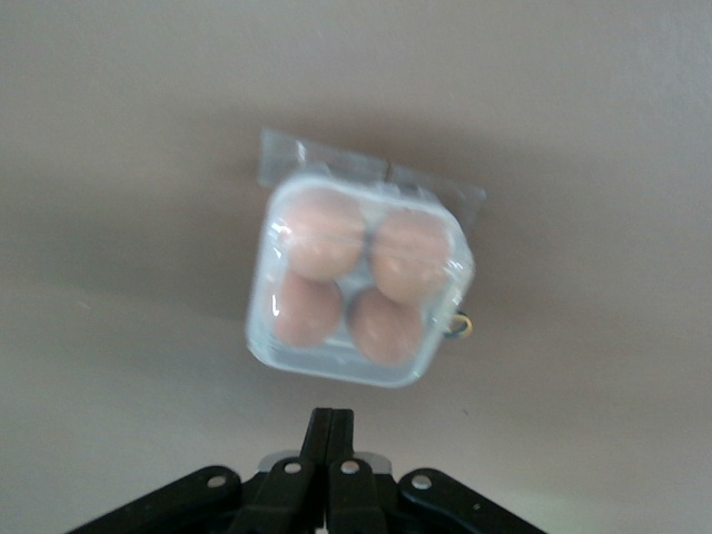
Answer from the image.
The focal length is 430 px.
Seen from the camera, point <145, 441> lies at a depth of 327 mm.
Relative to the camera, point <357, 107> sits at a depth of 222 mm.
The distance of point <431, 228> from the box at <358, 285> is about 52 mm.
